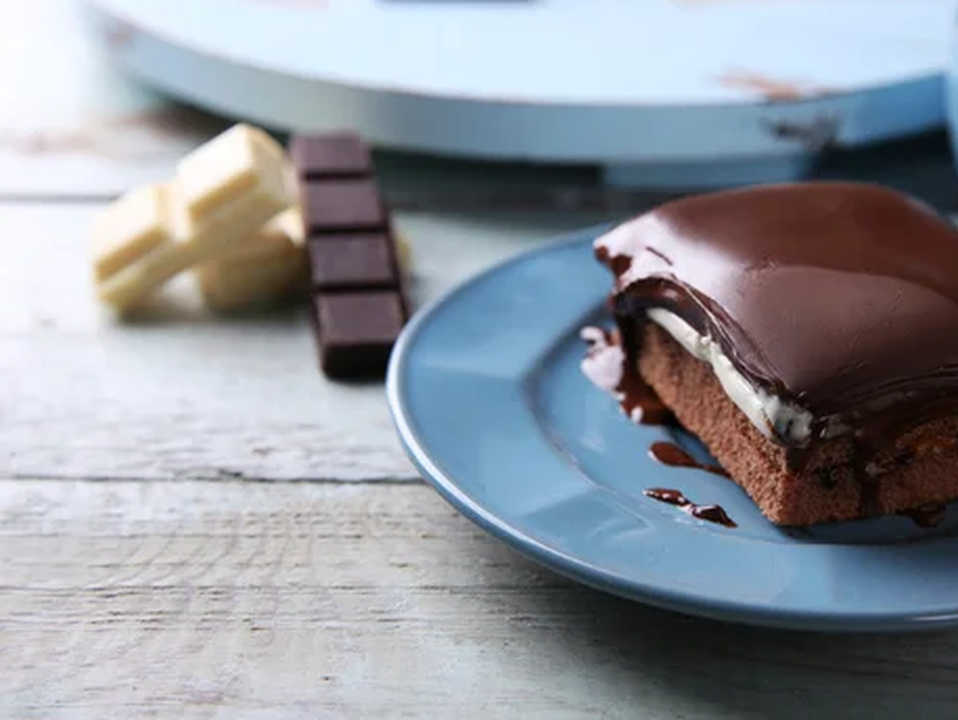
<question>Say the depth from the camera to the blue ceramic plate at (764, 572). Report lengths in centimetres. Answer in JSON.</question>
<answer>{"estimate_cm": 42.6}</answer>
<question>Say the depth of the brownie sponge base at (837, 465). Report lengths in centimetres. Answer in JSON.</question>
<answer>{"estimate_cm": 45.2}</answer>
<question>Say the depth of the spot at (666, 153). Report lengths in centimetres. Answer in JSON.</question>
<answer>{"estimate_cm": 60.1}</answer>
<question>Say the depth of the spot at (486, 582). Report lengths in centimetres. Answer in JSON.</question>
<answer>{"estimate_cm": 45.6}</answer>
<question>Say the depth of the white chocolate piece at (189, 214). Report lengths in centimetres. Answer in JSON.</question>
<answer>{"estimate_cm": 53.8}</answer>
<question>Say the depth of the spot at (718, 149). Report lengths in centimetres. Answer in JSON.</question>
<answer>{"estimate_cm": 60.2}</answer>
